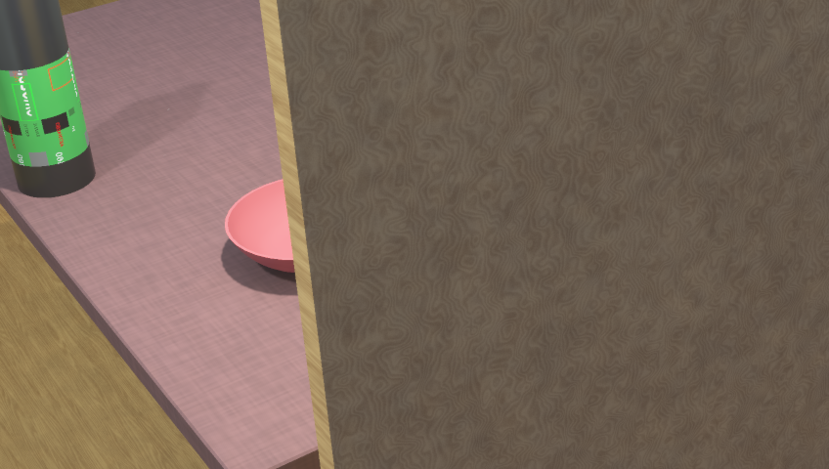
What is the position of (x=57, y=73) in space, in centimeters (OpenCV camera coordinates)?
(-38.2, -17.2, 140.4)

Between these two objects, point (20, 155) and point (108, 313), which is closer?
point (108, 313)

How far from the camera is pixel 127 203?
1.44m

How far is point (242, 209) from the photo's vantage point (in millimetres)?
1345

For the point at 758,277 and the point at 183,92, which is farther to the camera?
the point at 183,92

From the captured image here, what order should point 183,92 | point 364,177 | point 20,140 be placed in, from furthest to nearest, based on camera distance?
point 183,92, point 20,140, point 364,177

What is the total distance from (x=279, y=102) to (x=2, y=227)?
244.2 cm

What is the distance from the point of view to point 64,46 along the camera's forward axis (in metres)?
1.41

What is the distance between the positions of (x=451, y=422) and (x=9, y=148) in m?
0.80

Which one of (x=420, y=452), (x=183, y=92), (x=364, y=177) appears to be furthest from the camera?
(x=183, y=92)

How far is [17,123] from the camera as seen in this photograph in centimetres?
141.8

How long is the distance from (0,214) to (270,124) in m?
1.63

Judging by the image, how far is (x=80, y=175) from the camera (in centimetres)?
147.0

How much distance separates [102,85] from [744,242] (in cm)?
103.0

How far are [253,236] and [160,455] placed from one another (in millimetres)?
1037

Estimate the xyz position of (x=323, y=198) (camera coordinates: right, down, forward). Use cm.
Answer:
(-4.9, -1.9, 71.0)

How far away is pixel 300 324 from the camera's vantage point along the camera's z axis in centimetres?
122.4

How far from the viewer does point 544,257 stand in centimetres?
82.6

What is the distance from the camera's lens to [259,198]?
136.3 cm

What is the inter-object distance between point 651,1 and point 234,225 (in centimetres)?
64.1

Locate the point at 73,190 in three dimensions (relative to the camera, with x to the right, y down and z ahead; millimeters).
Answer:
(-382, -50, 1469)

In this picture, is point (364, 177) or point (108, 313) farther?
point (108, 313)

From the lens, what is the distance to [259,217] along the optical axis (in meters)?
1.36
